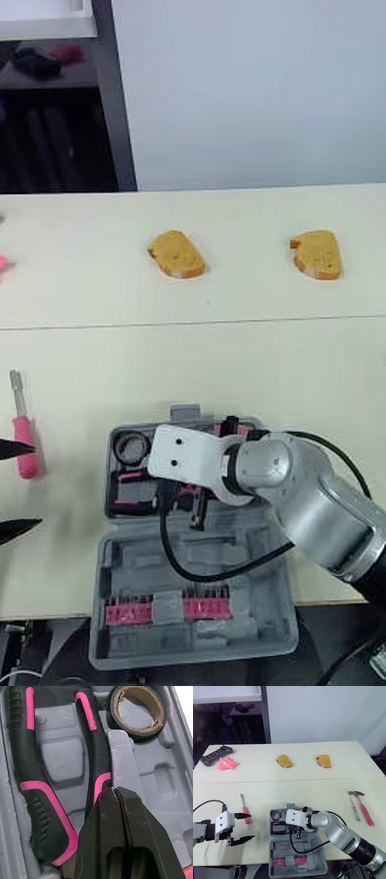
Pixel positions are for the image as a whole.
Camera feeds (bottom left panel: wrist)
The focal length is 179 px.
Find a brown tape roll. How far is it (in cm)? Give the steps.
Pixel: (137, 707)
Edge pixels: (119, 686), (155, 732)
Size in the image = √((155 − 119)² + (732 − 686)²) = 58 px
Physical size ≈ 4.1 cm
Depth = focal length × physical size ÷ size in the image = 179 × 4.1 ÷ 58 = 12.7 cm
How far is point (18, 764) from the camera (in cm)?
9.3
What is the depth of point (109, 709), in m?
0.12
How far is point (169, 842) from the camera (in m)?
0.06
